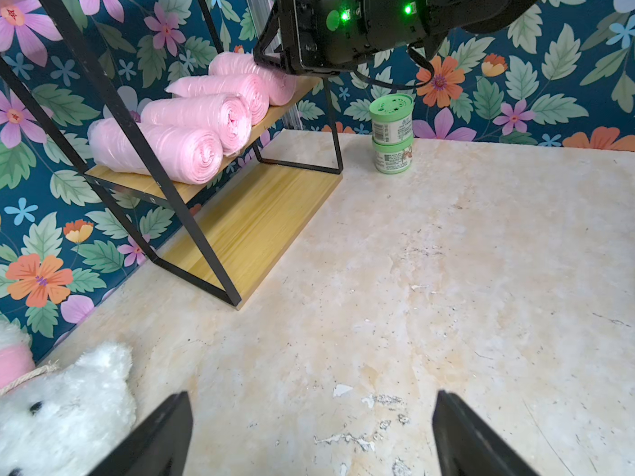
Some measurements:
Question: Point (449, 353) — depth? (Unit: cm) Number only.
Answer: 31.0

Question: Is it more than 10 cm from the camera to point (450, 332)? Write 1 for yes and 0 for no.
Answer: 1

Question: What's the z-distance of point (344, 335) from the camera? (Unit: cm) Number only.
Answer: 35.0

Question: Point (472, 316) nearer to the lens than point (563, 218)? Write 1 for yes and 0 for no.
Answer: 1

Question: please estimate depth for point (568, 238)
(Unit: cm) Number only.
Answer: 37.0

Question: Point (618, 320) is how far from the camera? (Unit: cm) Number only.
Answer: 29.5

